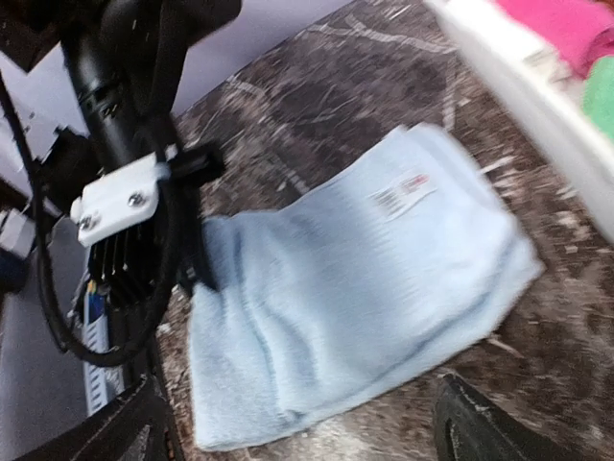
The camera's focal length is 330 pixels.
Direction to move the blue towel at x=355, y=287 so it's aligned with the gripper (right/left, image frame)? Answer: Left
Looking at the picture, is the sewn label down or up from the blue towel at x=355, y=287? Just say which. Answer: Up
Is the sewn label located left or right of the gripper in the camera view? Answer: Right
